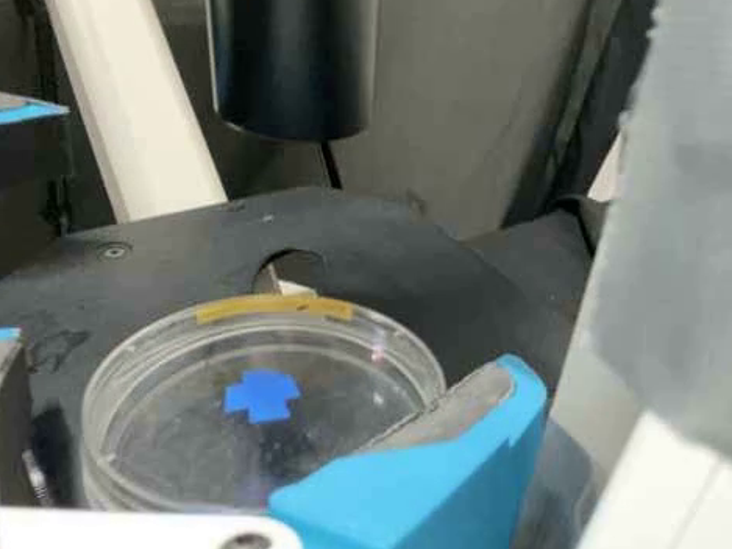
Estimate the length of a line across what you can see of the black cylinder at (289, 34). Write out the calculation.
Physical span: about 4.4 cm
Endpoints: (209, 34), (375, 34)
Span in pixels = 375 - 209 = 166 px
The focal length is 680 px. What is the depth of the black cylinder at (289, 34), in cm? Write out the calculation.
Depth = focal length * physical span / span in pixels = 680 * 4.4 / 166 = 18.0 cm
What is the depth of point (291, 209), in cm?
32.3
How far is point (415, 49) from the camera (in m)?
0.94
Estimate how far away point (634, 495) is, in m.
0.07
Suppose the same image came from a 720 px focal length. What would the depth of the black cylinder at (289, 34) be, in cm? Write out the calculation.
Depth = focal length * physical span / span in pixels = 720 * 4.4 / 166 = 19.1 cm
